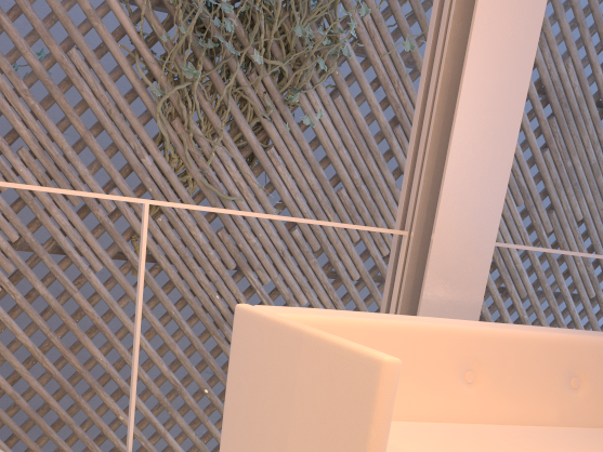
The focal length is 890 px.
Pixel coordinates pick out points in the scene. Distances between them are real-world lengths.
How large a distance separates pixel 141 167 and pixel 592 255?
161 cm

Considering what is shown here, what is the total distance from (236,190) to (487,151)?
1601 mm

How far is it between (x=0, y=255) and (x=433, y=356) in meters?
1.94

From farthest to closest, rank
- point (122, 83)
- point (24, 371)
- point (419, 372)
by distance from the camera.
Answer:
point (122, 83), point (24, 371), point (419, 372)

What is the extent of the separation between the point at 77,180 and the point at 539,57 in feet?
6.42

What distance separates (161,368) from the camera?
132 inches

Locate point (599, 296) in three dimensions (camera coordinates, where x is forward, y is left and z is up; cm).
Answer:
(446, -138, -33)

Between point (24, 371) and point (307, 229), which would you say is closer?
point (24, 371)

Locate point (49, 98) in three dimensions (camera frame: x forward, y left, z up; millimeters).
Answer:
(3174, 808, 381)

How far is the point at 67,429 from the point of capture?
15.2ft

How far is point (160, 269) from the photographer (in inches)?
134

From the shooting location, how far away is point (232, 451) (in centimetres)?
145

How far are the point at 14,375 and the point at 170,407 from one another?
0.59 m

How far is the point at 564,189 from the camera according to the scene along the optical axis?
4.29 meters

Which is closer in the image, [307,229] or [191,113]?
[191,113]

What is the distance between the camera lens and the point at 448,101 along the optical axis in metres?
2.03

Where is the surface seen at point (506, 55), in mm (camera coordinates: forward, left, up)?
(1978, -381, 289)

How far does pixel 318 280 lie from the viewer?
369 centimetres

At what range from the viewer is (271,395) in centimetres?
133

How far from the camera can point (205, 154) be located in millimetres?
3406

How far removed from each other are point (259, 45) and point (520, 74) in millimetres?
1602

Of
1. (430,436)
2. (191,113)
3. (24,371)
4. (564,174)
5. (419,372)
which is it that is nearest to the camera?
(430,436)

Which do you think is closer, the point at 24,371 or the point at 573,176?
the point at 24,371
